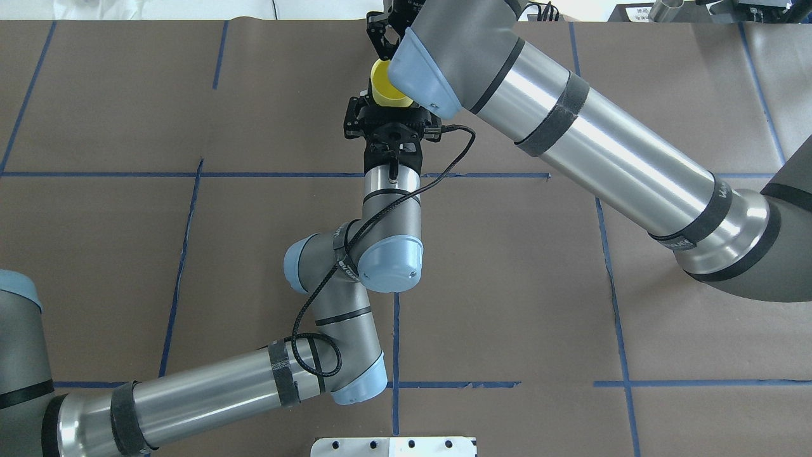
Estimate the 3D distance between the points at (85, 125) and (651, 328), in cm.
119.0
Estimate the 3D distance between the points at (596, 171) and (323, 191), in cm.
60.0
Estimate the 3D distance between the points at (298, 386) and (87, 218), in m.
0.623
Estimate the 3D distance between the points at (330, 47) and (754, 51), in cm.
97.7
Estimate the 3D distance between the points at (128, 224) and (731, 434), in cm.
113.7
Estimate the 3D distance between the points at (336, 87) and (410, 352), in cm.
58.5
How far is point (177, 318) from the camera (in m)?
0.792
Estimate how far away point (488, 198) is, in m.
0.888
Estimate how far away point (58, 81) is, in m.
0.976
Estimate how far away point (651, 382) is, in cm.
76.3
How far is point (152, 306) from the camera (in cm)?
79.9
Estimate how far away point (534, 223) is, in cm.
86.3
